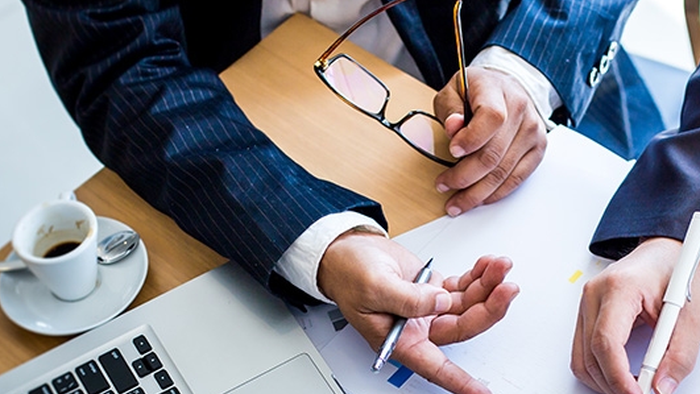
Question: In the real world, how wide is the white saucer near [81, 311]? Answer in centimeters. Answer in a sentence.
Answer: My estimate is 9.8 centimetres.

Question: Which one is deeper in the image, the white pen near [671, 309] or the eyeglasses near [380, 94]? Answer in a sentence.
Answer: The farther one is the eyeglasses.

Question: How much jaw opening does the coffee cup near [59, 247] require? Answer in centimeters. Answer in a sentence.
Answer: I'd estimate 6.7 centimetres.

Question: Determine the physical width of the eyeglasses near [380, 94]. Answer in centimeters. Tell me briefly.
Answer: Maybe 12.5 centimetres.

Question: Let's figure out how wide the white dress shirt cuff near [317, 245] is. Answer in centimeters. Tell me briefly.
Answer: Maybe 6.6 centimetres.

